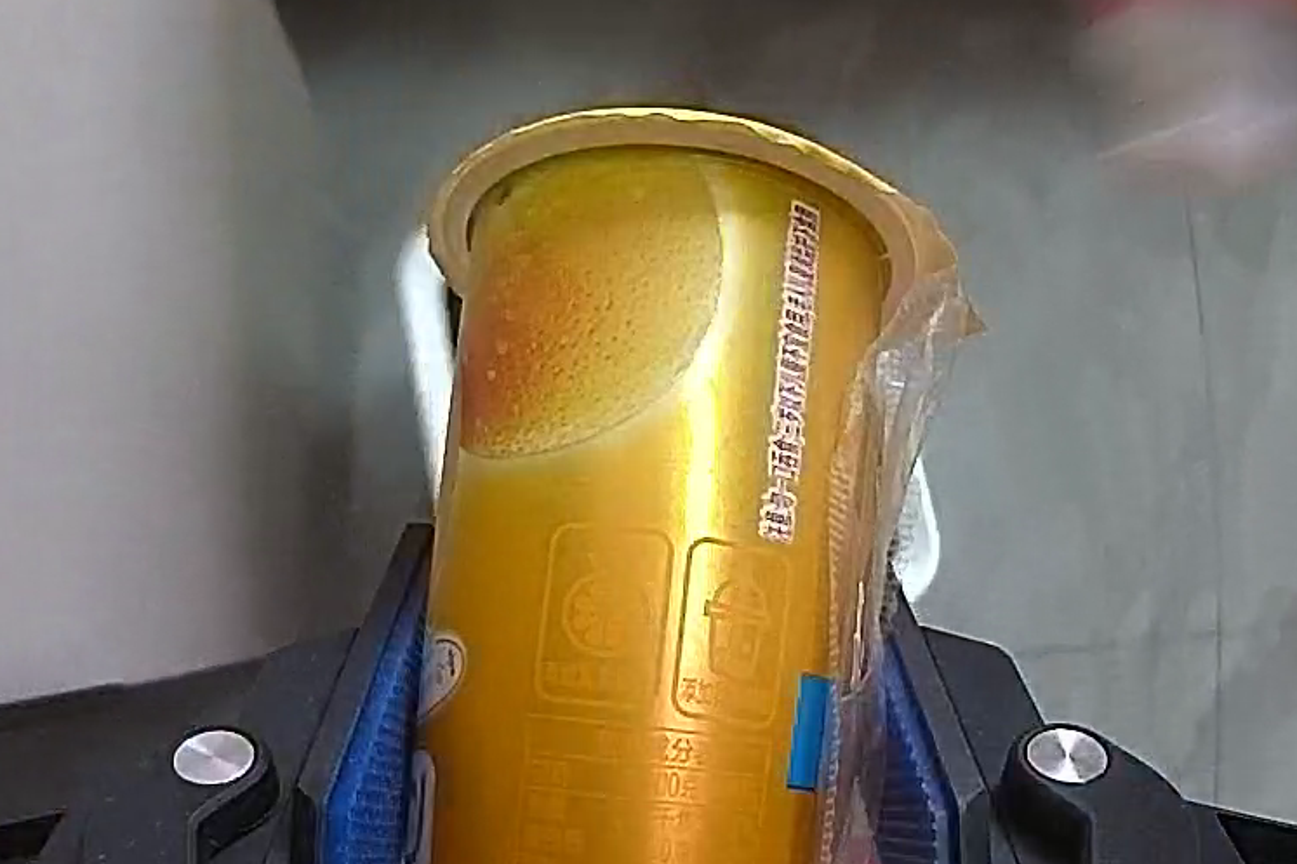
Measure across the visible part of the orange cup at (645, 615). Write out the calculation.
Actual size ~ 4.2 cm
Edges: (428, 605), (883, 626)
Size in the image = sqrt((883 - 428)**2 + (626 - 605)**2) = 455 px
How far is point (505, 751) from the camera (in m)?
0.08
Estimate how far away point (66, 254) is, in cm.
29.3
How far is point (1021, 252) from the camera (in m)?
0.81
